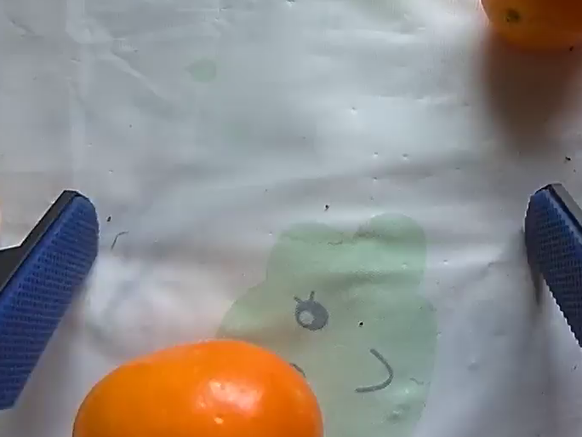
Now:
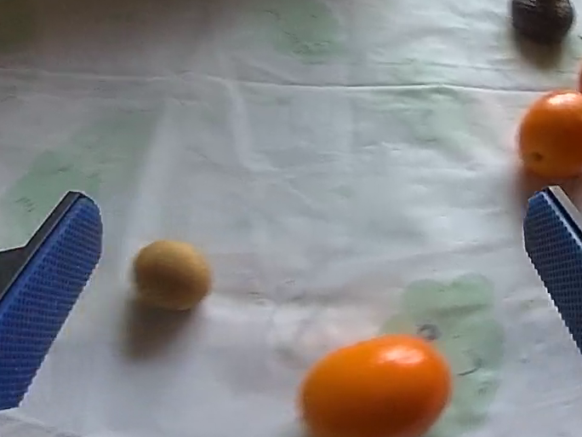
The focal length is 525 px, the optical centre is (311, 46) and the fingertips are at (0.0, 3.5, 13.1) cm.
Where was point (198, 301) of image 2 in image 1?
out of view
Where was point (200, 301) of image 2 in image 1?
out of view
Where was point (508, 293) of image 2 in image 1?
[452, 252]
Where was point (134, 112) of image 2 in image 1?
out of view
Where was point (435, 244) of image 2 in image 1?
[338, 159]
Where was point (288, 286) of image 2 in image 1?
[105, 227]
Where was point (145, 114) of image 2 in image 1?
out of view
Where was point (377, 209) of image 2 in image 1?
[251, 98]
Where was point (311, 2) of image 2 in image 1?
out of view
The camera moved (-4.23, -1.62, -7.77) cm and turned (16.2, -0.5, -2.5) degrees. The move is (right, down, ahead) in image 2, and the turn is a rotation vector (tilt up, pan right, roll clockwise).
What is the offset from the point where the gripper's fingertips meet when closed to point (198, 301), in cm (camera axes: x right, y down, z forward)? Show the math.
Match in image 1: out of view, so can't triangulate
Estimated depth: about 16.0 cm
Right of the camera: about -3.8 cm
Down from the camera: about 8.6 cm
Offset = (right, down, depth) - fingertips = (-3.8, 8.6, 16.0) - (0.0, 3.5, 13.1) = (-3.8, 5.1, 2.9) cm
Between the fingers? no
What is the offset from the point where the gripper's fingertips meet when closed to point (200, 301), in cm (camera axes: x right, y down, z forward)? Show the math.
Match in image 1: out of view, so can't triangulate
Estimated depth: about 16.1 cm
Right of the camera: about -3.8 cm
Down from the camera: about 8.7 cm
Offset = (right, down, depth) - fingertips = (-3.8, 8.7, 16.1) - (0.0, 3.5, 13.1) = (-3.8, 5.2, 3.0) cm
Between the fingers? no
